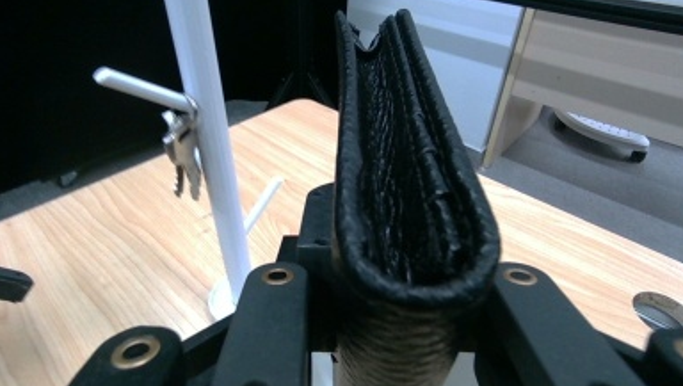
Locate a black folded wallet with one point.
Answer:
[408,144]

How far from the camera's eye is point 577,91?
121.9 centimetres

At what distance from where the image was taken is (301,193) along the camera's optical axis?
45.6 centimetres

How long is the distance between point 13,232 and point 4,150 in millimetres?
1042

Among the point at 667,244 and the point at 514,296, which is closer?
the point at 514,296

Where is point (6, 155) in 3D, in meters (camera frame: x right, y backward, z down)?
(-1.024, -1.180, -0.115)

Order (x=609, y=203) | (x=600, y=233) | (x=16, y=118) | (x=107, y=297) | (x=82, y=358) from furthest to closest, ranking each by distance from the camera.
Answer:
(x=609, y=203) → (x=16, y=118) → (x=600, y=233) → (x=107, y=297) → (x=82, y=358)

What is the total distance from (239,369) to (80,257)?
0.401 metres

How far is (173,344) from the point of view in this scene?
6.1cm

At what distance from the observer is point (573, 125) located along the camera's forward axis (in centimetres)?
167.0

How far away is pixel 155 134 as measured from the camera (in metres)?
1.496

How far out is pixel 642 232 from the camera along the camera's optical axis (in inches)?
49.48

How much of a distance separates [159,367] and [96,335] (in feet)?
1.042

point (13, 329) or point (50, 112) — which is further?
point (50, 112)

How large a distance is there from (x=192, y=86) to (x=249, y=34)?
1572 mm

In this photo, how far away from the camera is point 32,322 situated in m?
0.317

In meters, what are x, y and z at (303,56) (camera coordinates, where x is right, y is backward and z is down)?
(-0.144, -1.463, -0.520)

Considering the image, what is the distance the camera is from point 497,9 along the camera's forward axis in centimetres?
123.4
